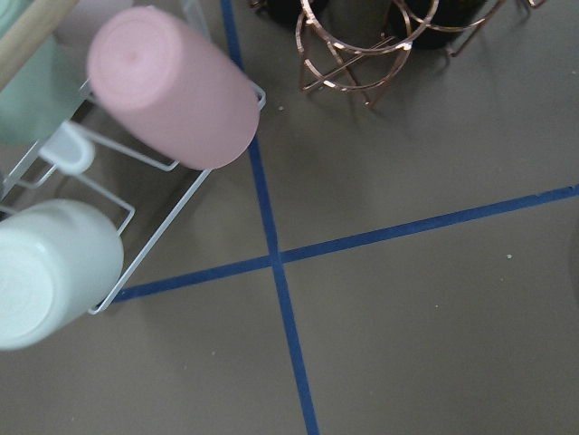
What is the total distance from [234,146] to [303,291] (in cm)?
14.1

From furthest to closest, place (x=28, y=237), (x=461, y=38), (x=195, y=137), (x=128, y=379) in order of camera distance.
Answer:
(x=461, y=38), (x=128, y=379), (x=195, y=137), (x=28, y=237)

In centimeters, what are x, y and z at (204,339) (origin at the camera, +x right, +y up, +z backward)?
(-7.1, -10.0, -35.4)

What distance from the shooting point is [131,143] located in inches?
14.24

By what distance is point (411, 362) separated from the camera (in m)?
0.355

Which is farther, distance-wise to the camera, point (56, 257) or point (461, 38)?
point (461, 38)

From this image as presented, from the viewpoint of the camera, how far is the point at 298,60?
370 mm

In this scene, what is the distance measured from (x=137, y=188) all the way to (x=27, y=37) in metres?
0.175

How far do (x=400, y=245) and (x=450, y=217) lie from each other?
5.0cm

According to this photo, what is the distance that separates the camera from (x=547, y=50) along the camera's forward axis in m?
0.374

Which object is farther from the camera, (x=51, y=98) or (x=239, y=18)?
(x=239, y=18)

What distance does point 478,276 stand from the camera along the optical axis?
360mm

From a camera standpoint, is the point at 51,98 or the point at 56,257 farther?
the point at 51,98

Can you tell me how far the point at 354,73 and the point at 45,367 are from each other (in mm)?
362

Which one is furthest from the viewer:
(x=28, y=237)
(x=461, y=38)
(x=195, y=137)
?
(x=461, y=38)

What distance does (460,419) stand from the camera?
352 millimetres

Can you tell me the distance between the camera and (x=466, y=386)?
1.162 ft

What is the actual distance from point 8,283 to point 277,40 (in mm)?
283

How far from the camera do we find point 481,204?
1.195ft

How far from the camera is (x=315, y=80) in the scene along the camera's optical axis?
36.8 cm

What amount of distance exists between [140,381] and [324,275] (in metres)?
0.177

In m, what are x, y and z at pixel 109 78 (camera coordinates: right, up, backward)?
(-0.092, 0.072, -0.215)

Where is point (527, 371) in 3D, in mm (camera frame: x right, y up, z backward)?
(202, -128, -356)
